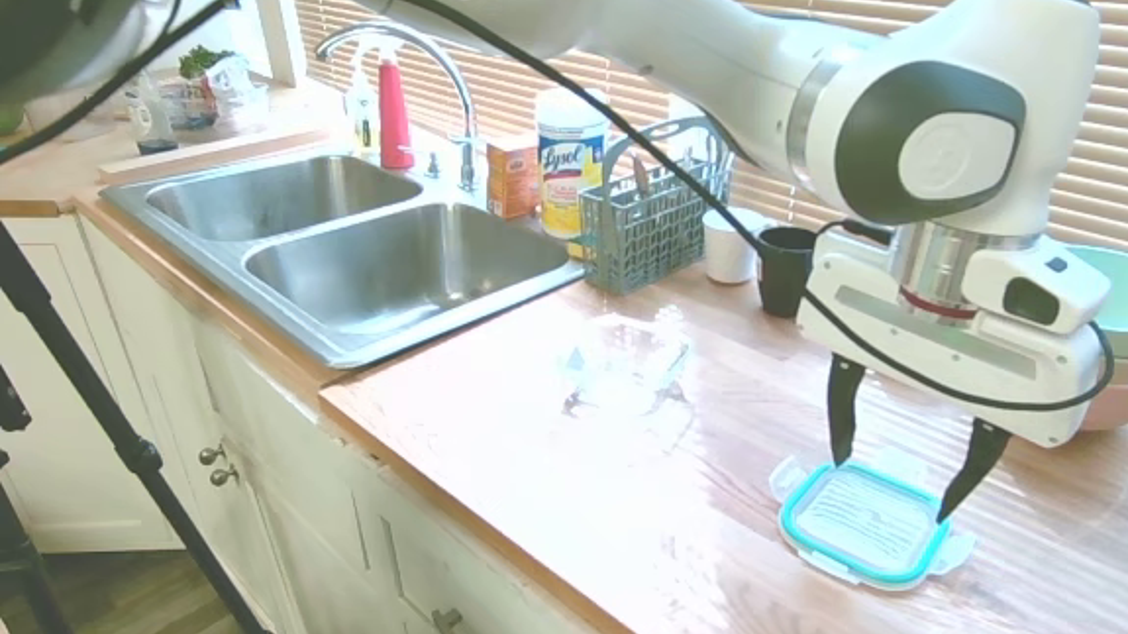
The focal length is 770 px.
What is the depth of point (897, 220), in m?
0.408
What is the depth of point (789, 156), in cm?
42.9
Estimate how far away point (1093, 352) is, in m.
0.446
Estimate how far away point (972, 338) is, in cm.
48.8
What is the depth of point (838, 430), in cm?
59.1
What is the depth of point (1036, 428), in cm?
47.1
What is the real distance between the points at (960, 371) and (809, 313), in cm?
11.7
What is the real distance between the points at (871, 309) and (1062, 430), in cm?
14.0
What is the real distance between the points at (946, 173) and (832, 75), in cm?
7.7
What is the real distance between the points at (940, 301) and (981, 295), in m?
0.031
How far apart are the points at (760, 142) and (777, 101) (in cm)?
3.2
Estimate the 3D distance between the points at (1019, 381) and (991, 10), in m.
0.217
